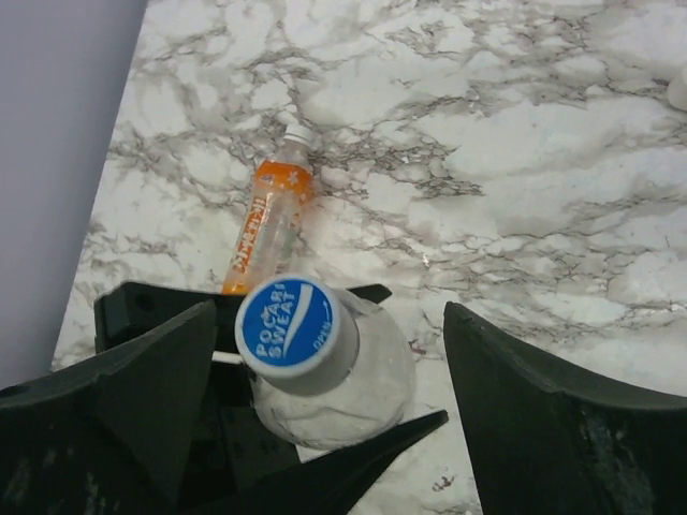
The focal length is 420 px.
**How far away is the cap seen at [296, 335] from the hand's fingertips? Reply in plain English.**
The straight-line distance between the gripper tips and the cap seen at [296, 335] is 41mm.

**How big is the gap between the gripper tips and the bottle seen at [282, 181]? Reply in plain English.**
The straight-line distance between the gripper tips and the bottle seen at [282, 181] is 315mm.

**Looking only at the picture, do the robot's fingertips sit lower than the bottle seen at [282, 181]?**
Yes.

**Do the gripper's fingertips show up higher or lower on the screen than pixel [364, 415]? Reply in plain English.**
The gripper's fingertips are higher in the picture.

